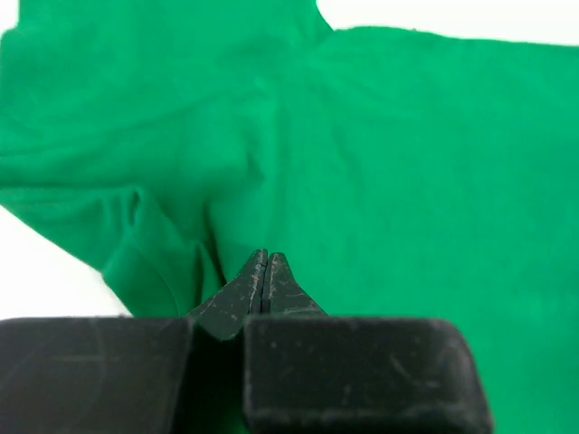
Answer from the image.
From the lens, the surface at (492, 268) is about 8.9 inches away.
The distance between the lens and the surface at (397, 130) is 8.3 inches.
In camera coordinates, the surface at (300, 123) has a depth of 8.0 inches.
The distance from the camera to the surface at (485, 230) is 8.8 inches.
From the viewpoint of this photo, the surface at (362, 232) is 8.2 inches away.
